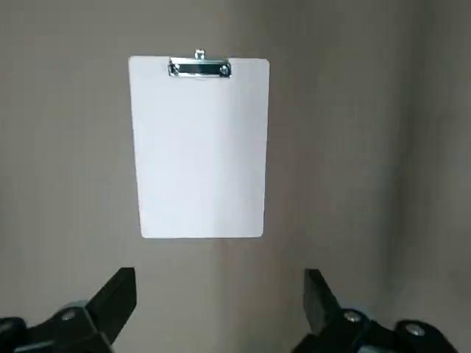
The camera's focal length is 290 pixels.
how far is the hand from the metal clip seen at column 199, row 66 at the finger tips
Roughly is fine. Something like 38 cm.
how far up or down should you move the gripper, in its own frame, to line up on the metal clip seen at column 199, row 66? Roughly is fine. It's 19 cm up in the gripper's frame.
